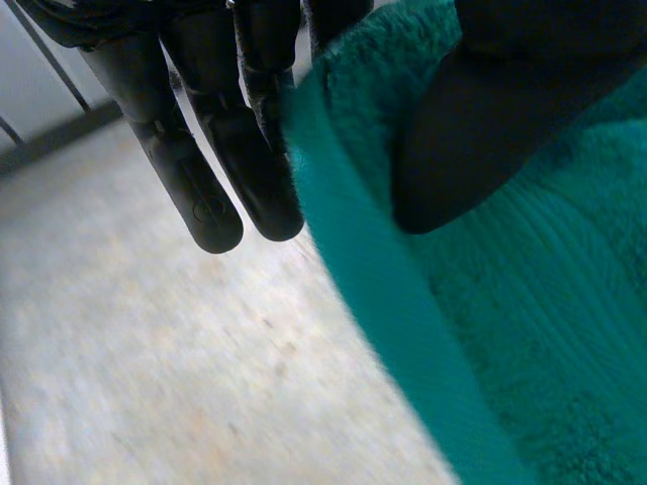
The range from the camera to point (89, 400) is 24.9 inches.
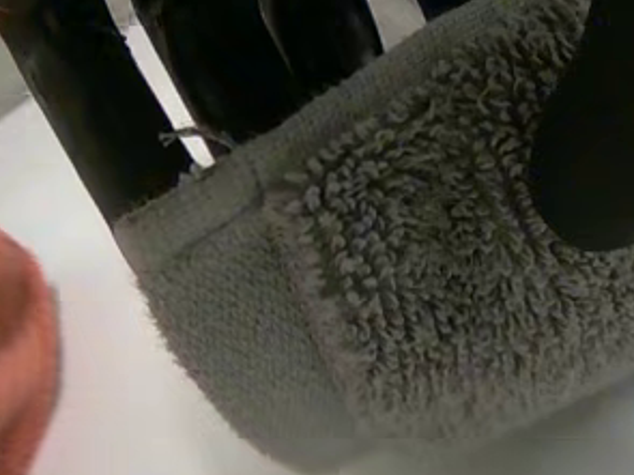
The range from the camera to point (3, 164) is 22.2 inches.
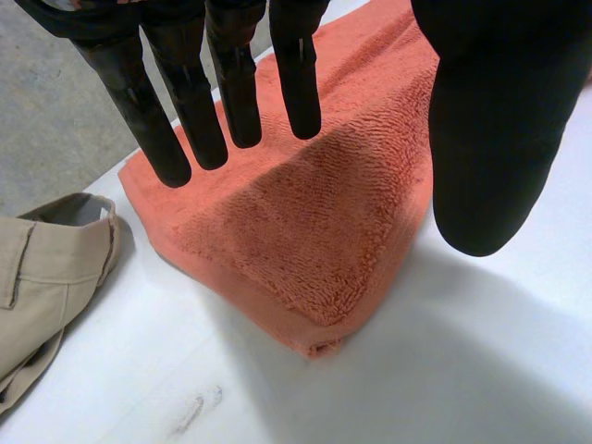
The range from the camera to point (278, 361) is 5.9 inches.
